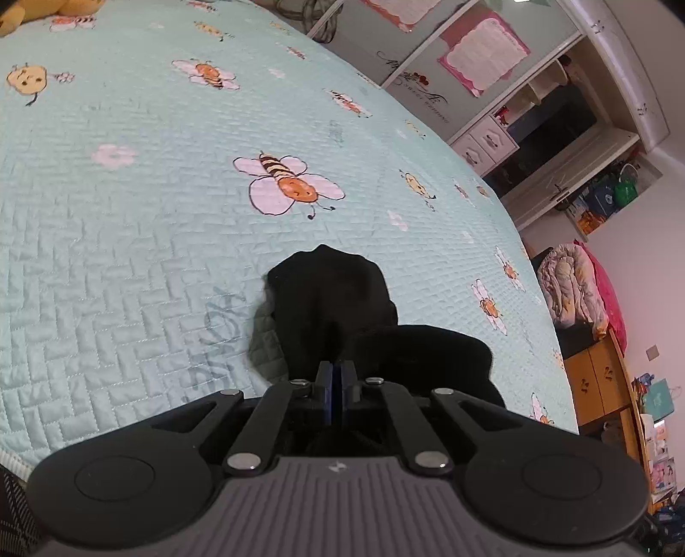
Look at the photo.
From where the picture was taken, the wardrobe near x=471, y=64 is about 169.7 cm away.
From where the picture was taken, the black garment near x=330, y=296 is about 28.2 cm away.
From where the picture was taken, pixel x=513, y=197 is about 294.5 cm away.
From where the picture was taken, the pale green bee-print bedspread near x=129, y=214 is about 25.5 cm away.
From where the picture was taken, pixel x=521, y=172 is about 355.5 cm away.
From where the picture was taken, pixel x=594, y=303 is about 129.8 cm away.
